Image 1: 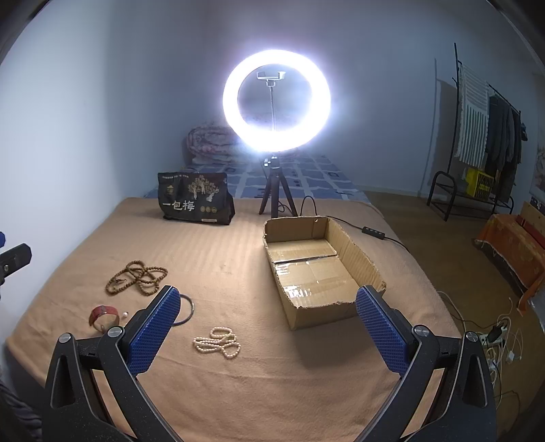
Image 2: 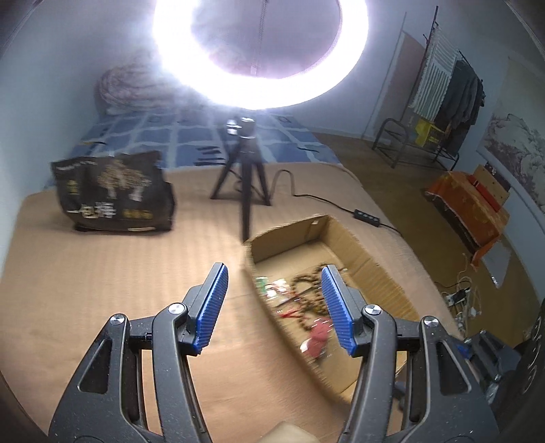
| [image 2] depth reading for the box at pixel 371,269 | 29.8 cm |
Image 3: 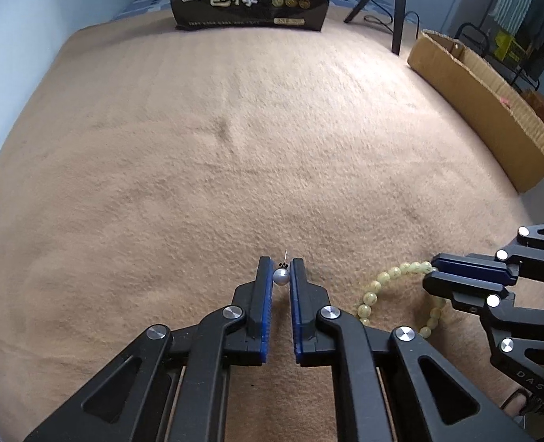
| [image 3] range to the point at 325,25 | 30.3 cm |
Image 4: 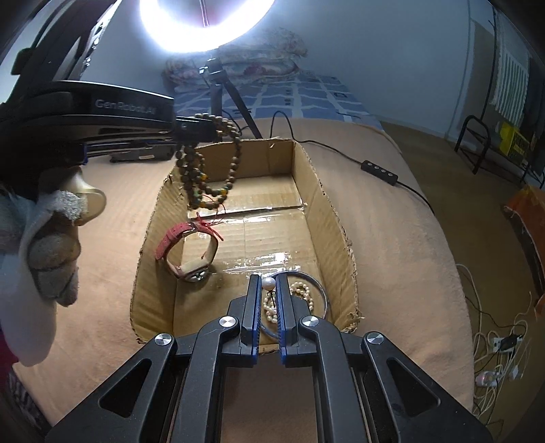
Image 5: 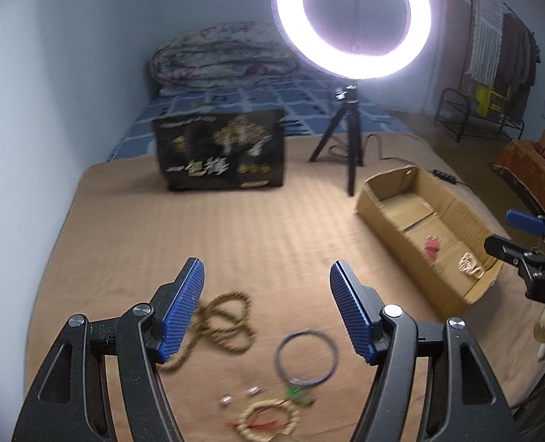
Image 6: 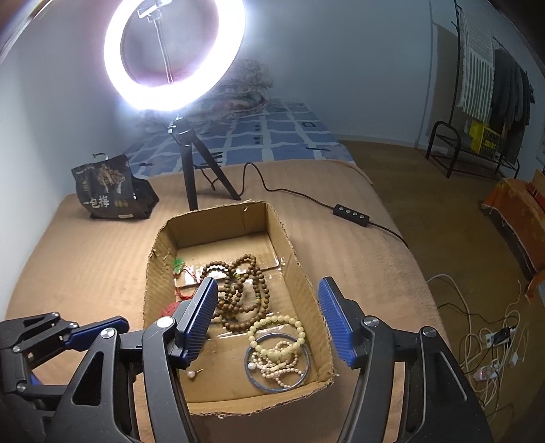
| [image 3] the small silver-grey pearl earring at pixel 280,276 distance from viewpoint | 12.2 cm |
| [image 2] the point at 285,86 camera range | 23.4 cm |
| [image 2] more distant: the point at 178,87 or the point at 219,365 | The point at 178,87 |
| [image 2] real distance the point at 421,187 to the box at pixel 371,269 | 165.4 cm |
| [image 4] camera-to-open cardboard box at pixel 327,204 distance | 19.8 cm |
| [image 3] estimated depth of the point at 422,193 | 16.2 cm |
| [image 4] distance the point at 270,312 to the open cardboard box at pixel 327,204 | 11.4 cm |
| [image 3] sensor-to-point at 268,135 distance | 17.2 cm |
